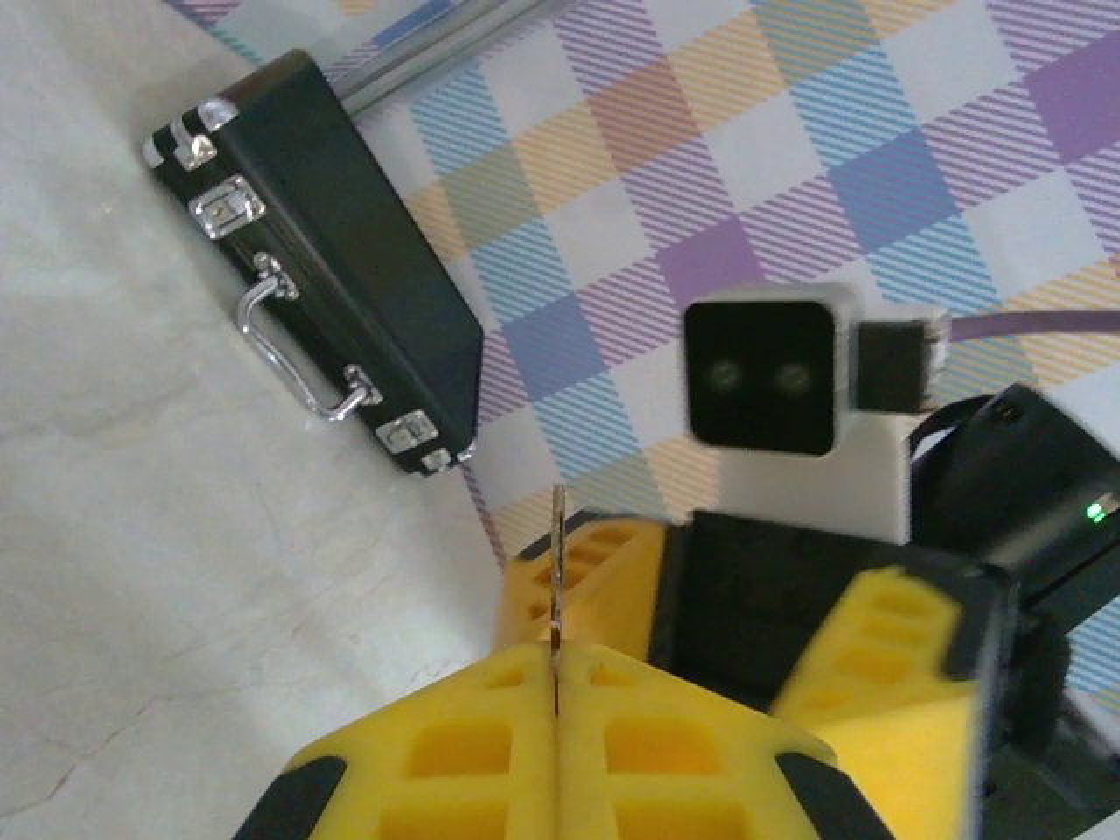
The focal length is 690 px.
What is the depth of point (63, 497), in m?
0.278
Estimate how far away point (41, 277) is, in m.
0.310
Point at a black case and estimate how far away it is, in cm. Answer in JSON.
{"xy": [270, 165], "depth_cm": 41.6}
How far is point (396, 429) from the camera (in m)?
0.516
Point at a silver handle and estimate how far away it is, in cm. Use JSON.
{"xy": [273, 284], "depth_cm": 43.7}
